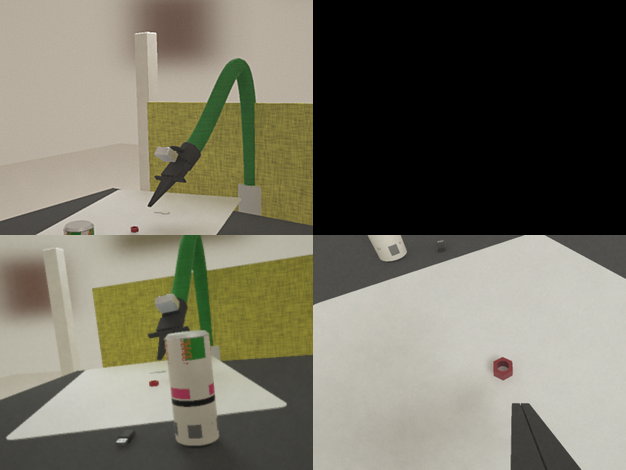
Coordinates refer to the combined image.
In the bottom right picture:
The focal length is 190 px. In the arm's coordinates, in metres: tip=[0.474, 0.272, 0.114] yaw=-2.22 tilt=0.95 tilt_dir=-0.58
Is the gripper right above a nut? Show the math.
Nut: pixel (503, 364)
Spot straight below the gripper: (515, 427)
Error right in the image ≈ -0.006 m
Error up in the image ≈ 0.063 m
Image right, in the arm's axes = (cos(yaw), sin(yaw)) = (cos(-2.22), sin(-2.22)) = (-0.605, -0.797)
Image up, in the arm's axes = (-sin(yaw), cos(yaw)) = (0.797, -0.605)
Move = error right × image right + error up × image up = -0.006 × (-0.605, -0.797) + 0.063 × (0.797, -0.605) = (0.054, -0.033) m
Goal = tip + move = (0.474, 0.272) + (0.054, -0.033) = (0.528, 0.239) m
Distance to move = √(0.054² + (-0.033)²) = 0.063 m
Lined up (within 0.02 m)? 0.063 ≥ 0.02, so no
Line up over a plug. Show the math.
Plug: pixel (441, 246)
Spot straight below the gripper: (515, 427)
Error right in the image ≈ -0.109 m
Error up in the image ≈ 0.337 m
Image right, in the arm's axes = (cos(yaw), sin(yaw)) = (cos(-2.22), sin(-2.22)) = (-0.605, -0.797)
Image up, in the arm's axes = (-sin(yaw), cos(yaw)) = (0.797, -0.605)
Move = error right × image right + error up × image up = -0.109 × (-0.605, -0.797) + 0.337 × (0.797, -0.605) = (0.335, -0.117) m
Goal = tip + move = (0.474, 0.272) + (0.335, -0.117) = (0.809, 0.155) m
Distance to move = √(0.335² + (-0.117)²) = 0.355 m
Lined up already (within 0.02 m)? 0.355 ≥ 0.02, so no
